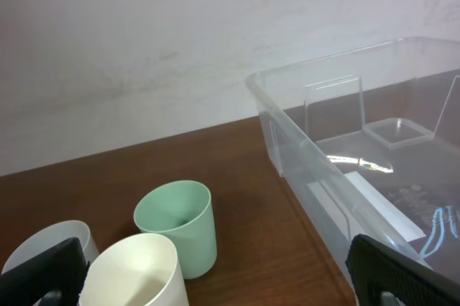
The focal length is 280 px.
jaw tip to the outer cup at 135,276 distance - 19.4 centimetres.
estimated depth of the green cup at 174,212 - 32.1 centimetres.
hand lateral shift for the green cup at 174,212 - 5.2 centimetres to the left.
